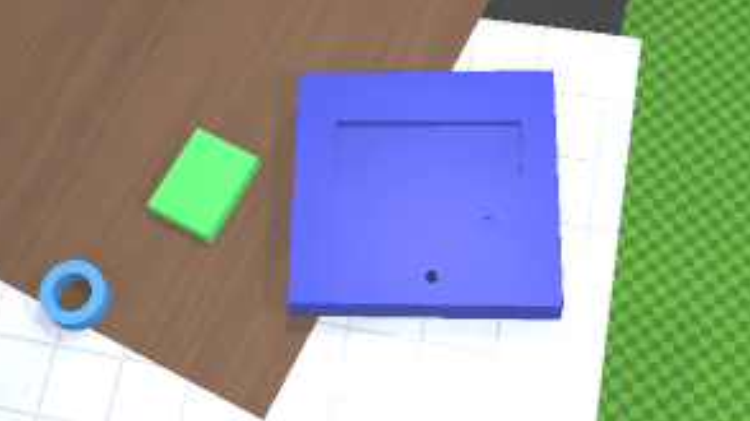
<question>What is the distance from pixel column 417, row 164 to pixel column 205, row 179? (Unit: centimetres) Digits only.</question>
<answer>17.0</answer>
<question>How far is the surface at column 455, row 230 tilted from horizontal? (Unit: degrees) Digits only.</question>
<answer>0</answer>
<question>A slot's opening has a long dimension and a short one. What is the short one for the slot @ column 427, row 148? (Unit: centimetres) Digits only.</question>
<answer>4.7</answer>
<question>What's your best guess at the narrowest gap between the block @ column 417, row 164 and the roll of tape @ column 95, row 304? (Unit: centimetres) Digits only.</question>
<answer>14.6</answer>
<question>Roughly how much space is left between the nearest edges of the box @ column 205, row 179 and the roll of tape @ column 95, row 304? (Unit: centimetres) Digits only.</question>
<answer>6.5</answer>
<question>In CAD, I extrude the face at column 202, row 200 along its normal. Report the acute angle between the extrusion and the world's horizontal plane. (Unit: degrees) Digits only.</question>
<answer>90</answer>
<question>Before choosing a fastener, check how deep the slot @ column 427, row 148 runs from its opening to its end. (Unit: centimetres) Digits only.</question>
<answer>0.7</answer>
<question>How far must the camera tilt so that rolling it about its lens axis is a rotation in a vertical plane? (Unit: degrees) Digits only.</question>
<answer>69</answer>
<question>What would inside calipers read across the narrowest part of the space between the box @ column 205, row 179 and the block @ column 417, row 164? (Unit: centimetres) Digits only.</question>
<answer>3.2</answer>
